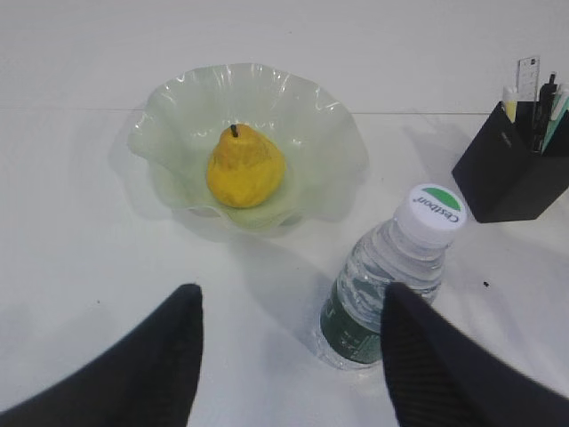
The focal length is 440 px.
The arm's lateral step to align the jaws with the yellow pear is 3.8cm left.
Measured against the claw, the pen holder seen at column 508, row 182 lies right.
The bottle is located 13.3cm from the end effector's fingertips.
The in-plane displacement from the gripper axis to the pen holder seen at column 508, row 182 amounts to 20.5cm right and 5.8cm down.
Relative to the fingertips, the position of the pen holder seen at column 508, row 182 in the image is higher.
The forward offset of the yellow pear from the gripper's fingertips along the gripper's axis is 26.0cm.
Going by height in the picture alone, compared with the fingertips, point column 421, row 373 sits lower.
